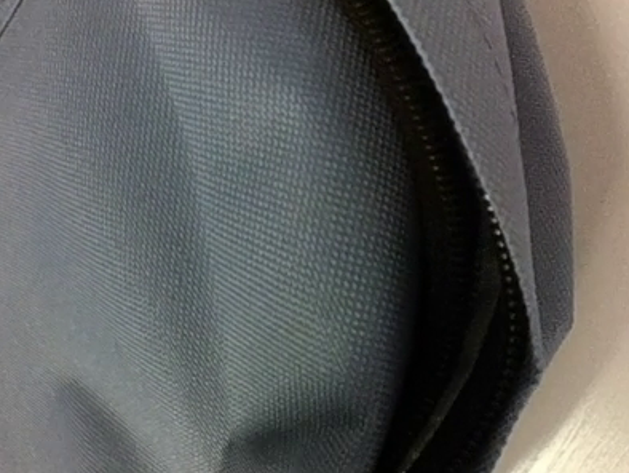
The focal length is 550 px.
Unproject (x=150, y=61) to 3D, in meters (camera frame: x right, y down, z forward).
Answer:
(-0.040, -0.044, 0.128)

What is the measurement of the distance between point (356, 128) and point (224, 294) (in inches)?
1.83

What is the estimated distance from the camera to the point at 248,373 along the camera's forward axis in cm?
11.6

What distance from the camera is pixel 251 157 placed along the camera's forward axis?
11.2cm

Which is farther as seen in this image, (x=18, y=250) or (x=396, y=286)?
(x=18, y=250)

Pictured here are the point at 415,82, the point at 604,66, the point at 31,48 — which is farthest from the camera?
the point at 31,48

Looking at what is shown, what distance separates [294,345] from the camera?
109 millimetres

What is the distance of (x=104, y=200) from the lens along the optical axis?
0.140 meters

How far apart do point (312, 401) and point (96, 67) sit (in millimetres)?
104

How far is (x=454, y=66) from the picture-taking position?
0.095m

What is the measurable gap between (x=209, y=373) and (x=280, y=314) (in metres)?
0.027

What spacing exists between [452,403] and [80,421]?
11.4 cm

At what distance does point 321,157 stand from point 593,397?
0.101 m

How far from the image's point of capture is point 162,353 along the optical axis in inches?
5.19

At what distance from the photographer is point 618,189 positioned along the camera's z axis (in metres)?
0.130

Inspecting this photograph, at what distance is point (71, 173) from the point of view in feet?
0.480

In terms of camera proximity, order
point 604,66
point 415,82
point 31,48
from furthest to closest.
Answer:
point 31,48
point 604,66
point 415,82

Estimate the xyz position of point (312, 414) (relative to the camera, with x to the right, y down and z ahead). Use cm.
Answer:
(0.0, 3.5, 10.6)

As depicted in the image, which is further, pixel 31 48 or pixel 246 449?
pixel 31 48

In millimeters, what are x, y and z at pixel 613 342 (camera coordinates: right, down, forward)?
(81, 28, 132)

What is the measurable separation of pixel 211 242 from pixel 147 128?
35 mm

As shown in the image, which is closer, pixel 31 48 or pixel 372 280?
pixel 372 280

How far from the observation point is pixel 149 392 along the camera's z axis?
0.135 meters
